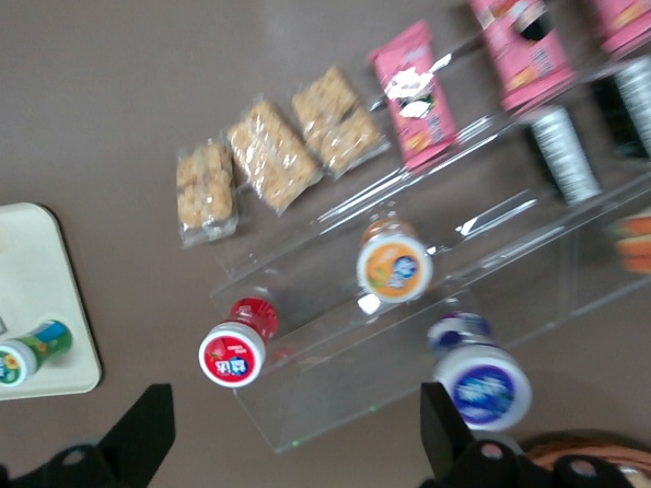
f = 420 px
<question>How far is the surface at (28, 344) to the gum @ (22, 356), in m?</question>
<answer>~0.019 m</answer>
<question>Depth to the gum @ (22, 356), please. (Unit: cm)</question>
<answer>Looks like 49.4 cm.</answer>
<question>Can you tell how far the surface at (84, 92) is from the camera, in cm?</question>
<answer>About 49.6 cm from the camera.</answer>
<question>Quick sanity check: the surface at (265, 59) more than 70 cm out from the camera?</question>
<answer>no</answer>
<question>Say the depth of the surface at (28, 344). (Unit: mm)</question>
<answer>About 510 mm.</answer>
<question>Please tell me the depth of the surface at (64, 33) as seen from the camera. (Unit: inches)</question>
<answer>Somewhere near 19.0 in.</answer>
